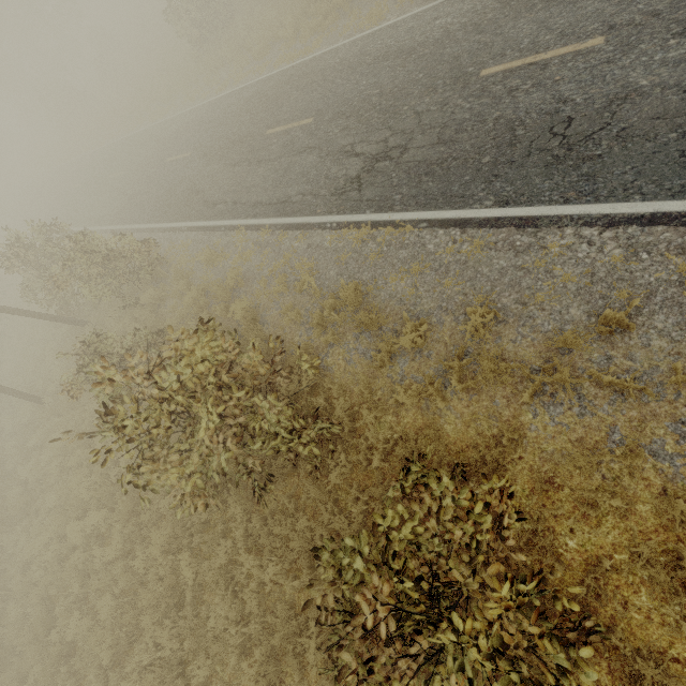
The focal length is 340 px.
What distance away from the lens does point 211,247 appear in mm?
11742

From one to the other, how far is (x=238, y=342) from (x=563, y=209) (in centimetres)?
644

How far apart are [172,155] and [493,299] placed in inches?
669

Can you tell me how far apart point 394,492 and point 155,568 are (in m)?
6.76

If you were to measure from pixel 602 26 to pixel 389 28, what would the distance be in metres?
6.53

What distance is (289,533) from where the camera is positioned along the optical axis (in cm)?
603

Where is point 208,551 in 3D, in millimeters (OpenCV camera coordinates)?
(-2817, 4366, 7184)

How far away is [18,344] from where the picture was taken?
17516mm

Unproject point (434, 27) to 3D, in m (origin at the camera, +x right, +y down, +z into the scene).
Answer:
(2.48, -8.56, 9.30)

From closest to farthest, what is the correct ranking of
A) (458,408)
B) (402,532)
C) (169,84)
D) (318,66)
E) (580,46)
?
(402,532) < (458,408) < (580,46) < (318,66) < (169,84)

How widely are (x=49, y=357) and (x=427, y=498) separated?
17.7 metres

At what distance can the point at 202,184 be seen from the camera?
13406mm

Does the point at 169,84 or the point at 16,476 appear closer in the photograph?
the point at 16,476

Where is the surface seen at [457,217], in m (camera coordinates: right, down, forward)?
(2.26, -2.49, 6.78)

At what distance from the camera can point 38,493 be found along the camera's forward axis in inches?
464

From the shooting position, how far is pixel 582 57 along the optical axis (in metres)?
6.45

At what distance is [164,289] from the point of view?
12.2 metres

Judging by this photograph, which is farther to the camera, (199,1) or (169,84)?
(169,84)

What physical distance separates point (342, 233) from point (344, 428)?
4627 mm

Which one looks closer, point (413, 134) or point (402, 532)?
point (402, 532)

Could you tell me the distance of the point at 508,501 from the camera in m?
3.34

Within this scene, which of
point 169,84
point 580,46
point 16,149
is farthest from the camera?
point 16,149

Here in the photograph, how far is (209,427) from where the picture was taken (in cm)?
479
